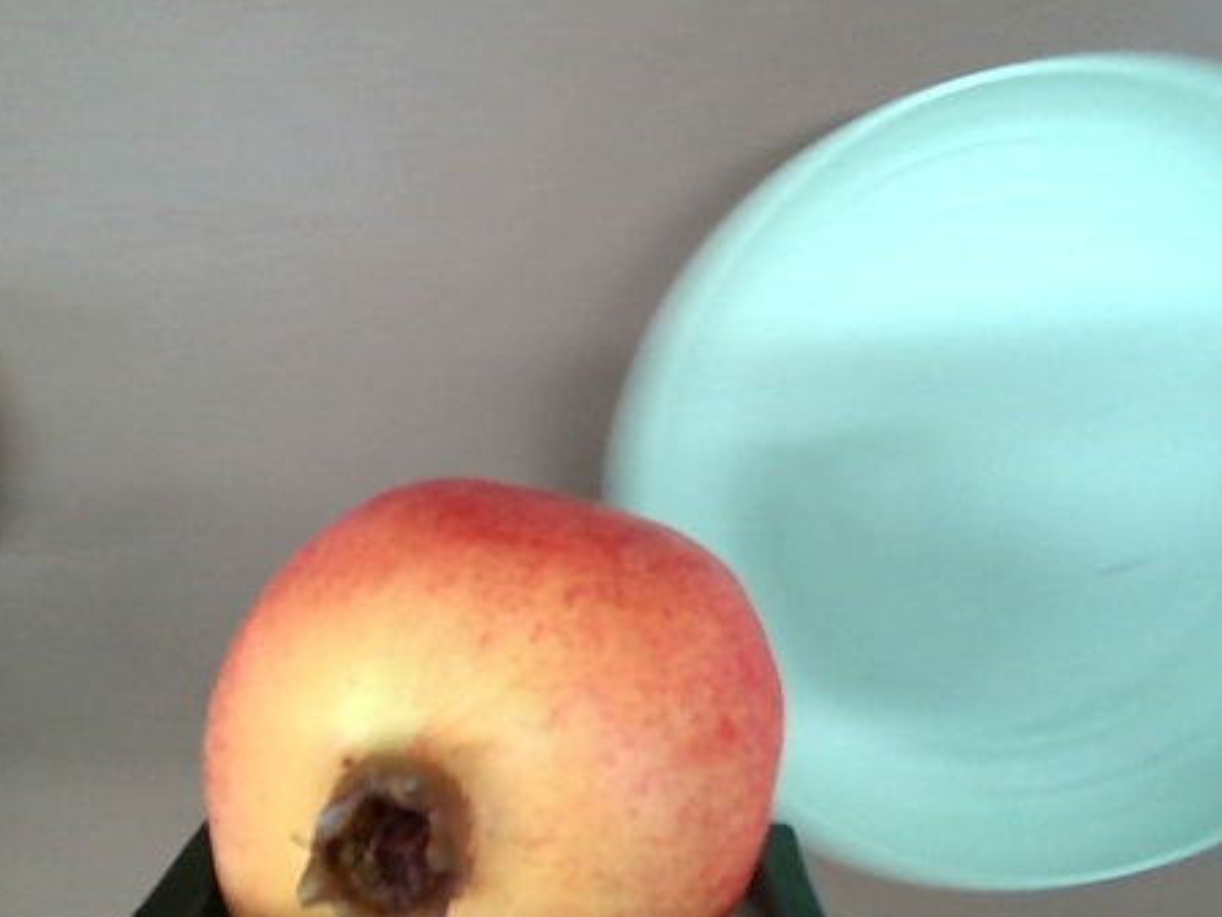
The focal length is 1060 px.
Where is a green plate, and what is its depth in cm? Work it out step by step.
Pixel: (1060, 461)
Edges: (1023, 66), (1023, 888)
Size in the image = 888 - 66 = 822 px
Actual size ~ 22.7 cm
Distance = focal length * actual size / size in the image = 1060 * 22.7 / 822 = 29.3 cm
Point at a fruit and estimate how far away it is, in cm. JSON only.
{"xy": [496, 760], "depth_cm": 11.3}
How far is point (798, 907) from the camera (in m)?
0.127
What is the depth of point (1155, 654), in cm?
30.6
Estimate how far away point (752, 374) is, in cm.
29.0
